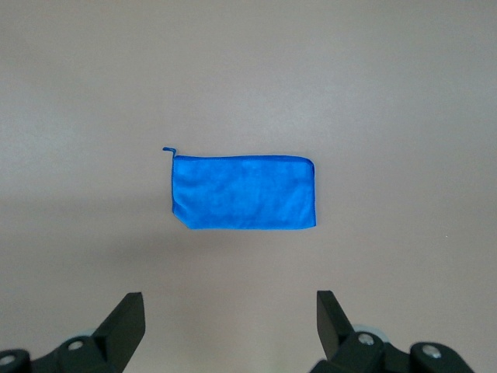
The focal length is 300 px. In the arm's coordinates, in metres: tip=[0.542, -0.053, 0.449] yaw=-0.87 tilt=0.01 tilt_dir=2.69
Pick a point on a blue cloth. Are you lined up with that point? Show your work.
Blue cloth: at (244, 192)
Spot straight below the gripper: (244, 191)
Error right in the image ≈ 0.000 m
Error up in the image ≈ -0.001 m
Image right, in the arm's axes = (cos(yaw), sin(yaw)) = (cos(-0.87), sin(-0.87)) = (0.645, -0.764)
Image up, in the arm's axes = (-sin(yaw), cos(yaw)) = (0.764, 0.645)
Move = error right · image right + error up · image up = 0.000 · (0.645, -0.764) + (-0.001) · (0.764, 0.645) = (-0.001, -0.001) m
New position = tip + move = (0.542, -0.053) + (-0.001, -0.001) = (0.541, -0.054) m
Length of the move = √((-0.001)² + (-0.001)²) = 0.001 m
Lined up (within 0.02 m)? 0.001 < 0.02, so yes
